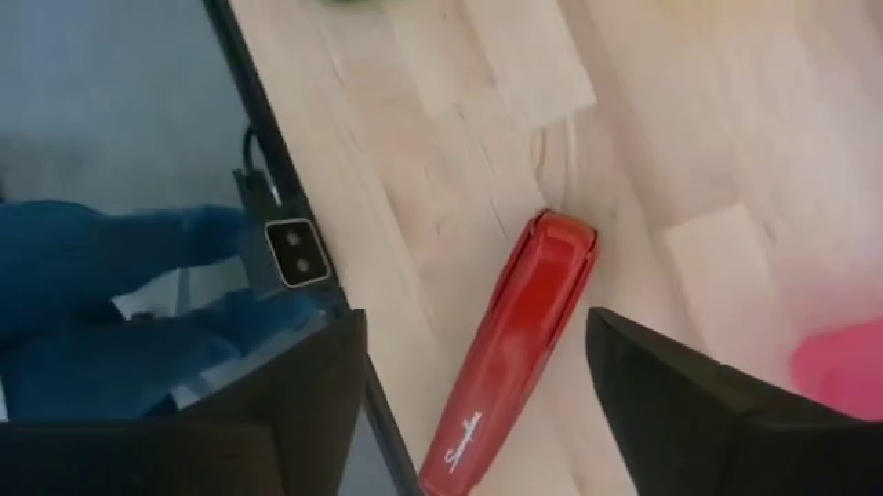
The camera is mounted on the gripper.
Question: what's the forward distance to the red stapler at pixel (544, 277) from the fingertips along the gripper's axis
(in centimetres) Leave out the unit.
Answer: 10.6

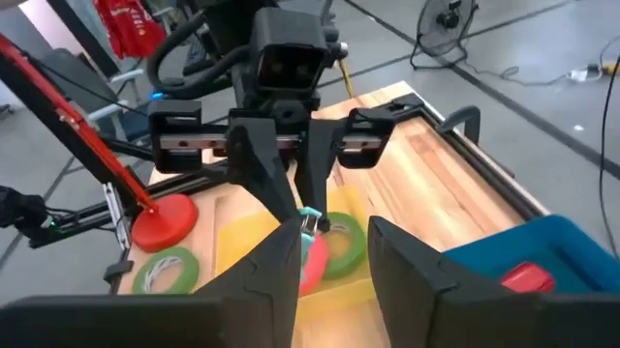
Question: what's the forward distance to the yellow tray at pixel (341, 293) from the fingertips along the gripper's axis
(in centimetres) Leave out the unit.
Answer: 25.4

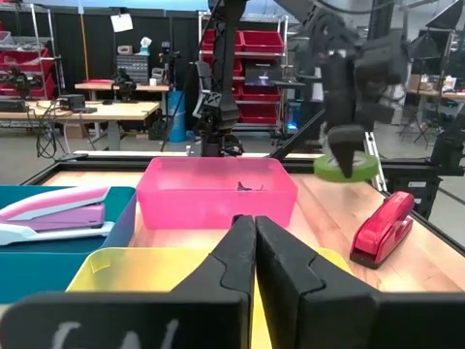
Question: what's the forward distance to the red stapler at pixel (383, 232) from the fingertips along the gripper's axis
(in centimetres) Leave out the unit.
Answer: 26.8

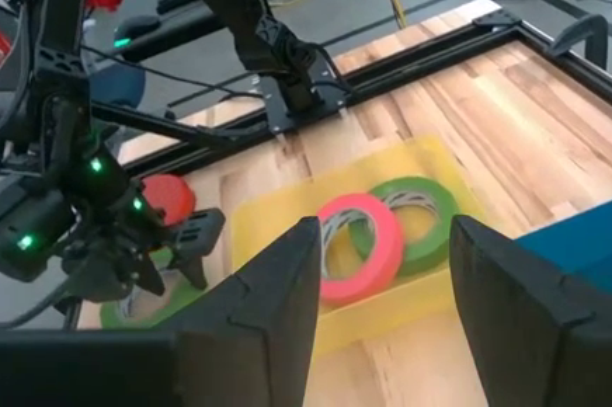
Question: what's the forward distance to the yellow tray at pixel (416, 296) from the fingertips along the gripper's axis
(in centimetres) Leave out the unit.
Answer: 24.4

